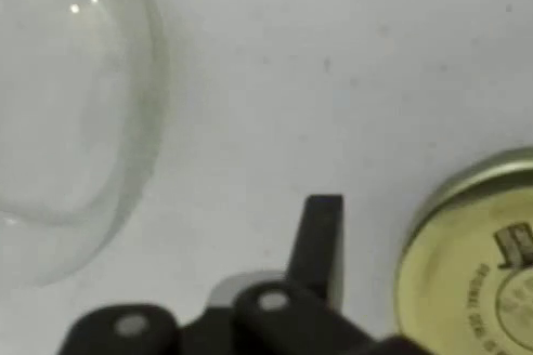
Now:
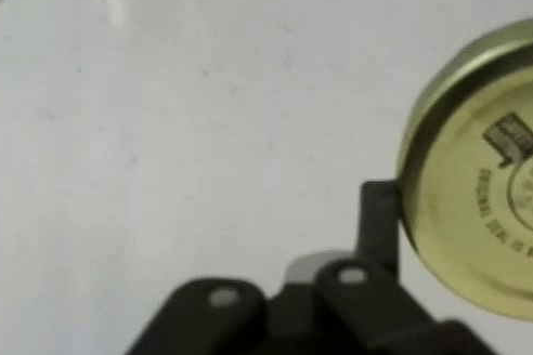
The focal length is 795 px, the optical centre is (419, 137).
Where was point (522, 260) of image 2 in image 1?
moved
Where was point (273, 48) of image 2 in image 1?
out of view
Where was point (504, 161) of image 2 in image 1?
moved
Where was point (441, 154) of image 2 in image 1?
moved
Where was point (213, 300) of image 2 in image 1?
on the gripper
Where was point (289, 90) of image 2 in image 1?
out of view
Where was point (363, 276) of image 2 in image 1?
on the gripper
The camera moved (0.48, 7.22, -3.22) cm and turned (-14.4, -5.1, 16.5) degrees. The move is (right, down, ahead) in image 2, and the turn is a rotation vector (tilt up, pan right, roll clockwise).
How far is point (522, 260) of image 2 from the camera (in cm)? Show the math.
Match in image 1: it moved, so can't triangulate
Depth ≈ 16.2 cm
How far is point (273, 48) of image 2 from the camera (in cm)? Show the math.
Match in image 1: out of view, so can't triangulate
Depth ≈ 26.4 cm
